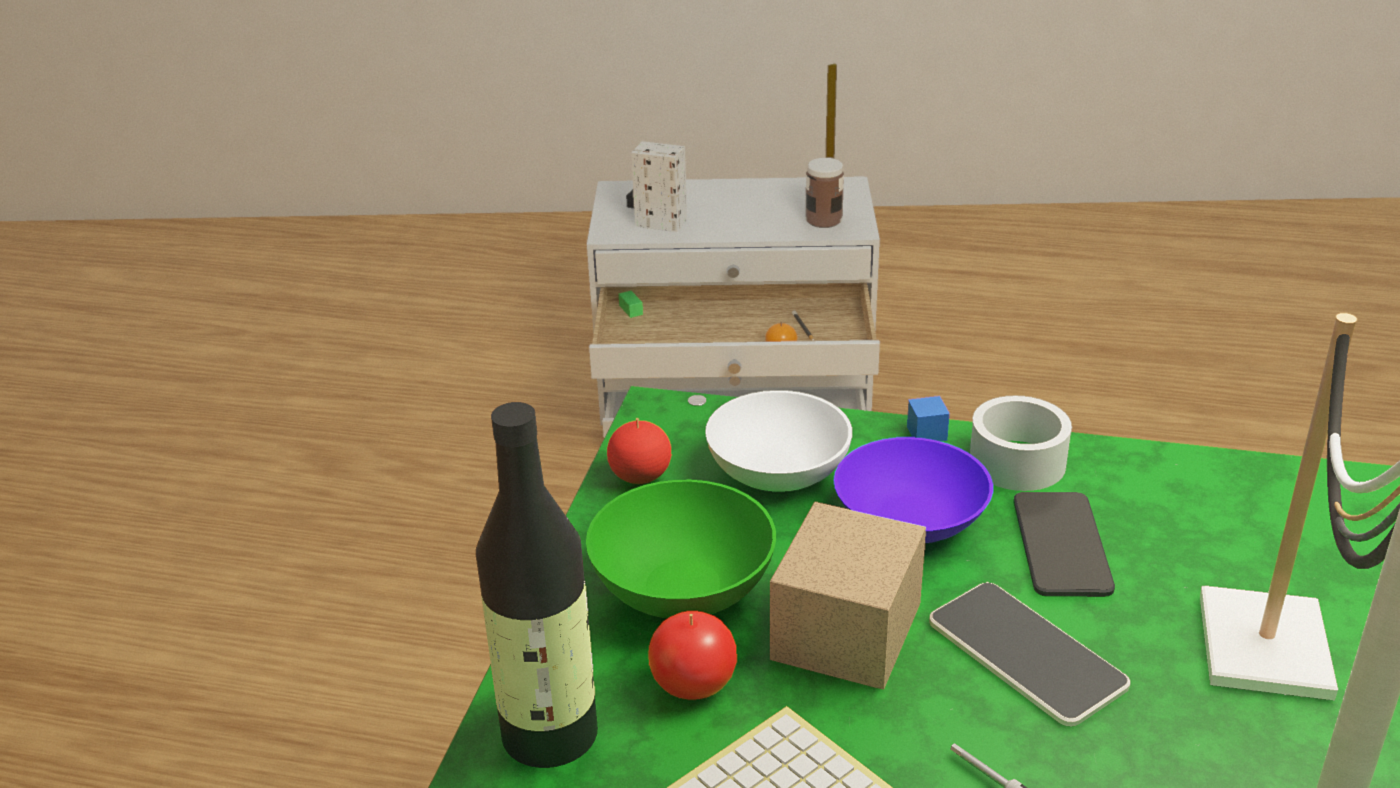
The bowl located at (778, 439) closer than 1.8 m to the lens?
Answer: Yes
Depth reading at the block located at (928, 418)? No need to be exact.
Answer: 1.4 m
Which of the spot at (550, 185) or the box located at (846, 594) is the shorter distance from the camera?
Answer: The box located at (846, 594)
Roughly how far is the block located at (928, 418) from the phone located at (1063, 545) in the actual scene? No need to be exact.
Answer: 0.2 m
